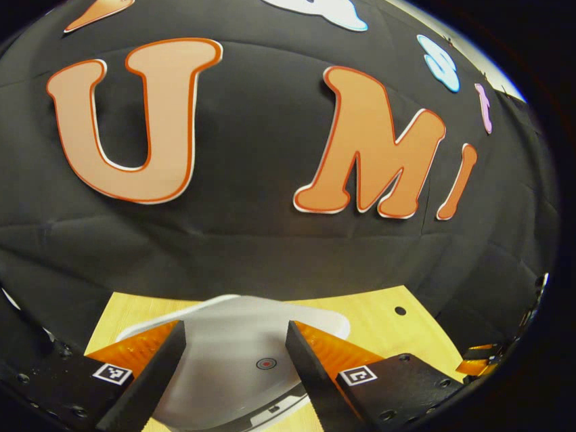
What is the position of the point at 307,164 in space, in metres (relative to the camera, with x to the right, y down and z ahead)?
(0.038, -0.103, 0.378)

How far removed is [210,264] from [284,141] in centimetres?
33.9

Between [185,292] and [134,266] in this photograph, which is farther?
[185,292]

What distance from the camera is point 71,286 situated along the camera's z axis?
0.354 metres

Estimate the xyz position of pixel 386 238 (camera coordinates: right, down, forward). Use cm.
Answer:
(28.9, 6.9, 57.9)

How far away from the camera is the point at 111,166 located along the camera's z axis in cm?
26.2

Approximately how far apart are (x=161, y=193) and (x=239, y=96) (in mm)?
221

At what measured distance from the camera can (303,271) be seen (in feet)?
1.842

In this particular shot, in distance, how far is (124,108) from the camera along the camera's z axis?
0.744 ft

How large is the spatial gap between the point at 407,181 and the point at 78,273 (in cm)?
88.4

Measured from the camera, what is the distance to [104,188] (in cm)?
28.5

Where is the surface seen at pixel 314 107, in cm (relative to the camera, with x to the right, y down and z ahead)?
(5.5, -20.5, 32.3)

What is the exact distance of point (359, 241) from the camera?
21.54 inches

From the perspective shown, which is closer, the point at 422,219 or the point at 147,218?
the point at 147,218

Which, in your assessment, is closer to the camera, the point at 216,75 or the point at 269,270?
the point at 216,75

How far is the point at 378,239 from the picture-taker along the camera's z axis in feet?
1.862

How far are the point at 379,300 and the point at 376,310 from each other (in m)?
0.063

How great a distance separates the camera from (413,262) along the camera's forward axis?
2.423 feet

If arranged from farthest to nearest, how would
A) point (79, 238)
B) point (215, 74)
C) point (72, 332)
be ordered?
point (72, 332)
point (79, 238)
point (215, 74)

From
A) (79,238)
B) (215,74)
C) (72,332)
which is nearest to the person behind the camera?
(215,74)

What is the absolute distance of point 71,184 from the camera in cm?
25.6

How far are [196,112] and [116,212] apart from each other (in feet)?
0.870

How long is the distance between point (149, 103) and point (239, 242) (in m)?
0.343
